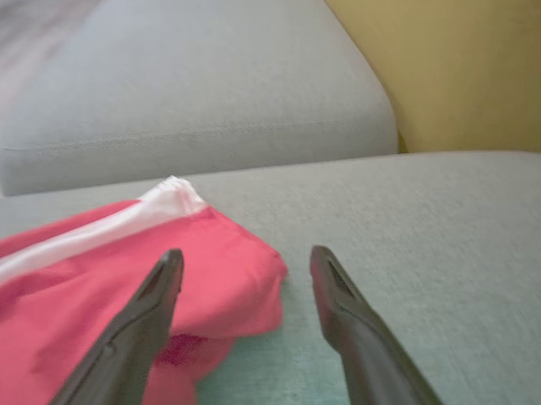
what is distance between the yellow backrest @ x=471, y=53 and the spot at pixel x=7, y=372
approx. 486 millimetres

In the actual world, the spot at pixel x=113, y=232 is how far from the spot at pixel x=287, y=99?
approx. 269 millimetres

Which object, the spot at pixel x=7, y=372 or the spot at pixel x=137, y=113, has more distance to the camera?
the spot at pixel x=137, y=113

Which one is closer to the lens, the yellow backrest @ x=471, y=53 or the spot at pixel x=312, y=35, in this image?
the yellow backrest @ x=471, y=53

